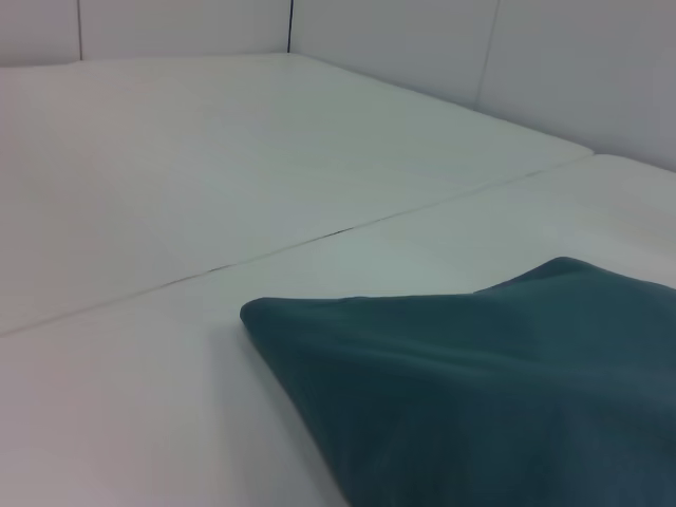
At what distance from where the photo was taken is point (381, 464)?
26.6cm

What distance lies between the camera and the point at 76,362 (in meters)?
0.320

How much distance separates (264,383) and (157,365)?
0.054m

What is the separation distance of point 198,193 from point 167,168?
62 mm

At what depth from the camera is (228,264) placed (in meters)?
0.426

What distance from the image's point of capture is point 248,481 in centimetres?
26.4

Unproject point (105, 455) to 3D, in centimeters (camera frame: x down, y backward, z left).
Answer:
(8.2, -26.8, 9.3)

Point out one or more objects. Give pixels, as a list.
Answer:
- shirt [486,392]

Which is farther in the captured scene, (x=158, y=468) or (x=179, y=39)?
(x=179, y=39)

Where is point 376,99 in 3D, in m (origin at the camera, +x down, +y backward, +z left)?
(-0.221, -0.898, -0.064)

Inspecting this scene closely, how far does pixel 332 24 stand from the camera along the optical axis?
1060mm

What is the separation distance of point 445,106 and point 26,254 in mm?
651

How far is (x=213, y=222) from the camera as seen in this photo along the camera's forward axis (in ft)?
1.583

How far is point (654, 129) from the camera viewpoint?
76.6cm

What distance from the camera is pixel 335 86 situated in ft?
3.107

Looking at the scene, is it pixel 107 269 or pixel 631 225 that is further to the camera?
pixel 631 225

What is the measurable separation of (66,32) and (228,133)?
0.345 metres

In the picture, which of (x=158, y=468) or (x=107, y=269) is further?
(x=107, y=269)
